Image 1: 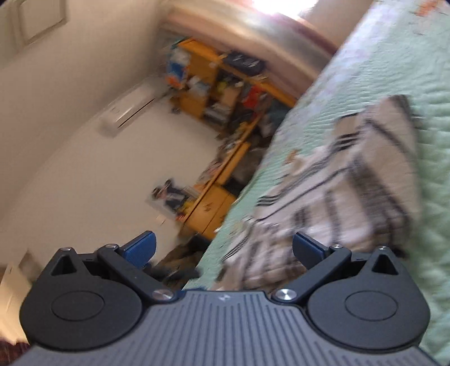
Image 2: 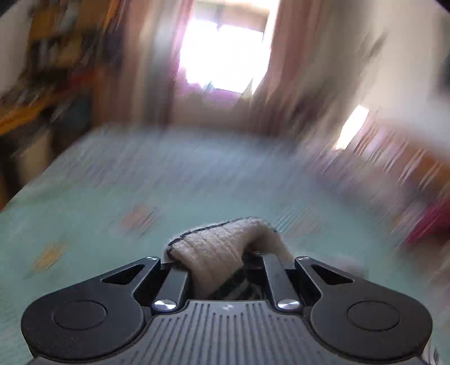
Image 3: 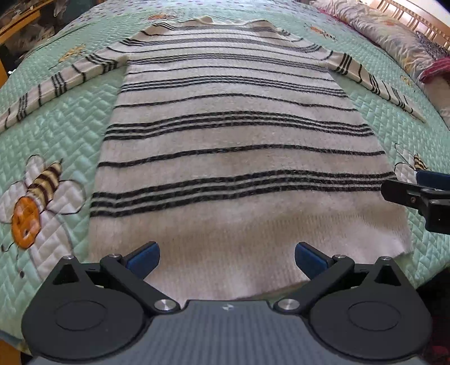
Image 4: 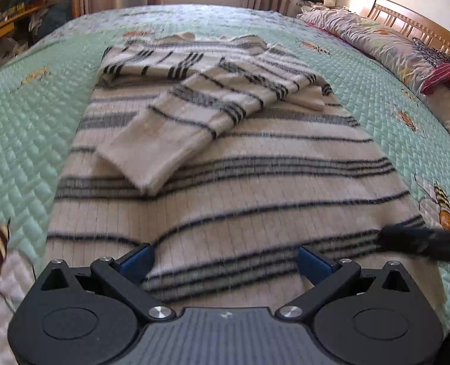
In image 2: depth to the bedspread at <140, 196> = 0.72 meters
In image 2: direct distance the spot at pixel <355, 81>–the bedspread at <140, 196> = 2.25 meters
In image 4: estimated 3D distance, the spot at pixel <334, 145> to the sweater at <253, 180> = 0.13 meters
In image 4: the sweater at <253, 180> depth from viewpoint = 0.19 meters
